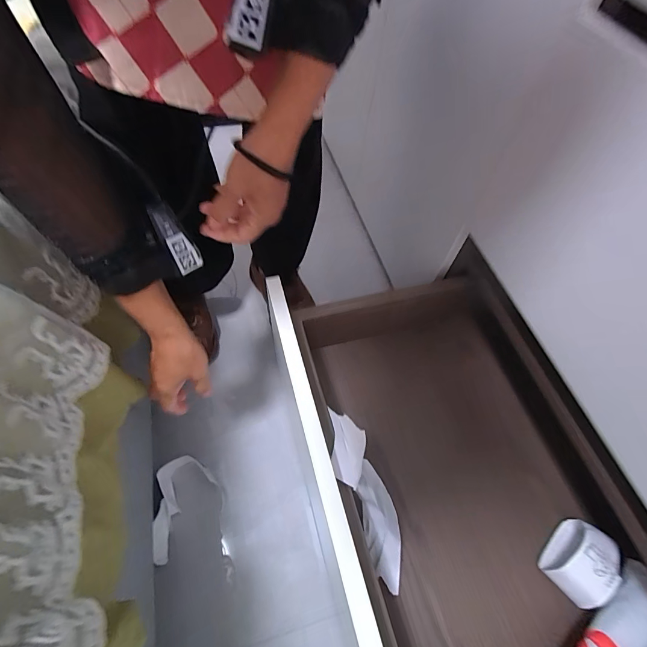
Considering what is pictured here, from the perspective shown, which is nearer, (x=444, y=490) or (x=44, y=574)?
(x=44, y=574)

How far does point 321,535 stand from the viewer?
543 millimetres

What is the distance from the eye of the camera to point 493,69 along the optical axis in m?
0.393

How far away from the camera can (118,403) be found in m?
0.401

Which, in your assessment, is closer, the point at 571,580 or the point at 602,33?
the point at 602,33

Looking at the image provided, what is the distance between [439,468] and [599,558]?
0.188m

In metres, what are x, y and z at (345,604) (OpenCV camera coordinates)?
(0.031, 0.393, 0.493)

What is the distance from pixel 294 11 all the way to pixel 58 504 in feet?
1.357

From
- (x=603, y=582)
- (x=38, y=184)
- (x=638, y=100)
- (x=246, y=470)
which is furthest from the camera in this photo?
(x=246, y=470)

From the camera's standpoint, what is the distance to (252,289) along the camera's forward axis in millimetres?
775

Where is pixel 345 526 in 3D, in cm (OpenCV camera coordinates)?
(2.0, 18.6, 32.2)

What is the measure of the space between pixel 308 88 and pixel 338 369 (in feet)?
1.268

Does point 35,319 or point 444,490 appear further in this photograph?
point 444,490

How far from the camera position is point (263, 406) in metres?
0.648

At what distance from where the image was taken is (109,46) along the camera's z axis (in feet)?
1.026

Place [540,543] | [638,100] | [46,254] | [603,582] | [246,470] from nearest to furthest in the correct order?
[638,100], [46,254], [603,582], [540,543], [246,470]

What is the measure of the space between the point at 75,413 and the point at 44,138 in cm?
22.8

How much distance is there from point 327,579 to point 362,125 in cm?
79.2

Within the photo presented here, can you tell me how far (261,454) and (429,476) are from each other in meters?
0.277

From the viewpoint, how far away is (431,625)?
0.404 metres

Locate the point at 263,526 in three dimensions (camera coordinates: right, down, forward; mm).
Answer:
(-92, 312, 543)

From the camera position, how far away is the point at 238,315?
746 mm

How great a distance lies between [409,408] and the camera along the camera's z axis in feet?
1.724
